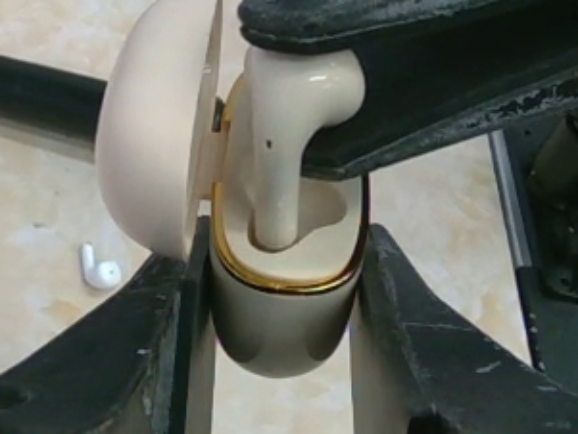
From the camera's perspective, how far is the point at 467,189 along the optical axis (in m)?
0.597

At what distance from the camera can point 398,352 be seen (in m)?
0.090

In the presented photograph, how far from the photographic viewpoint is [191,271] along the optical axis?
0.116 m

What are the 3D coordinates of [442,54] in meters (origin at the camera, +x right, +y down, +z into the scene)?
(0.020, -0.021, 0.108)

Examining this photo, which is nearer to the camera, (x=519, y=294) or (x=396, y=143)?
(x=396, y=143)

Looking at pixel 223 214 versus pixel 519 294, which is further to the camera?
pixel 519 294

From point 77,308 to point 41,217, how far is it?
0.201ft

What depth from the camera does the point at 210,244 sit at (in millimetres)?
120

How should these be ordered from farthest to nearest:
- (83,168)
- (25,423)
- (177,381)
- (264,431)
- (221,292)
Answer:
(83,168), (264,431), (221,292), (177,381), (25,423)

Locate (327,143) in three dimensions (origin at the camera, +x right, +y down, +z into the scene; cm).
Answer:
(0.5, -1.0, 11.3)

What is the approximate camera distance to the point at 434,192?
585 millimetres

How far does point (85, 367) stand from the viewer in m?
0.084

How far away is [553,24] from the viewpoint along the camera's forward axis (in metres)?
0.107

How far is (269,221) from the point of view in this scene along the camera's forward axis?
114 millimetres

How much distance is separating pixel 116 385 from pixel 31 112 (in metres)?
0.442

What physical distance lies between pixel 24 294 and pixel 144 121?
1.153 feet

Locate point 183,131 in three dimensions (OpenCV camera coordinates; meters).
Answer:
(-0.015, -0.012, 0.113)

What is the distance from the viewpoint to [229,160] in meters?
0.122

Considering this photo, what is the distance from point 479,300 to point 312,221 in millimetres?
436

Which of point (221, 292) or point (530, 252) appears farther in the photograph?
point (530, 252)

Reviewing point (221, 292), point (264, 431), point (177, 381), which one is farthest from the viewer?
point (264, 431)

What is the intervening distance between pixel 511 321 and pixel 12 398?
0.489 meters

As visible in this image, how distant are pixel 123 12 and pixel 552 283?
1.173 feet
